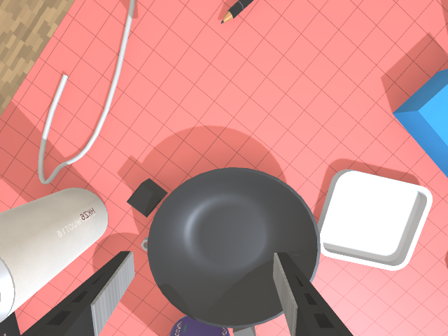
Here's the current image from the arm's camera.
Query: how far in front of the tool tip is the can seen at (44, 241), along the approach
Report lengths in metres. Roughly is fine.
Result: approximately 0.06 metres
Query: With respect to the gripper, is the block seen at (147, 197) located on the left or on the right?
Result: left
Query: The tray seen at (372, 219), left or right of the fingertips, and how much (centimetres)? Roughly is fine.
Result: right 17 centimetres
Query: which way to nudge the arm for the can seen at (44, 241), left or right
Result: left
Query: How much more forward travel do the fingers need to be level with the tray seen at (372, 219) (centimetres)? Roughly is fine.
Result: approximately 15 centimetres
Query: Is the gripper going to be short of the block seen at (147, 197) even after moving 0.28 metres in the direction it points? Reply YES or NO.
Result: NO
